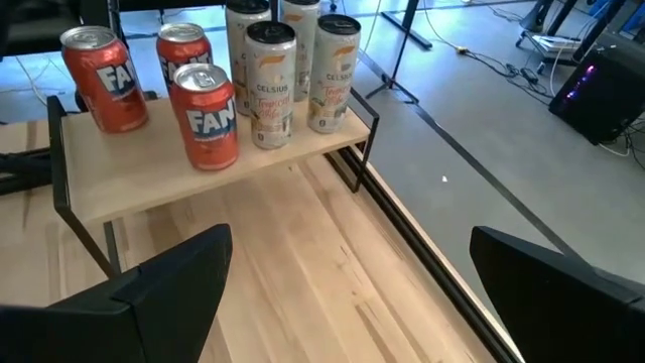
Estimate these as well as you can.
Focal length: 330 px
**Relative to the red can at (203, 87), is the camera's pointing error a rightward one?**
yes

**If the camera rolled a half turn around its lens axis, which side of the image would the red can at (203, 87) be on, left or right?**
right

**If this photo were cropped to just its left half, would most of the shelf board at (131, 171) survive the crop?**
yes

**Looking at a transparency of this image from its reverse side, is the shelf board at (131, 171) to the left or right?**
right

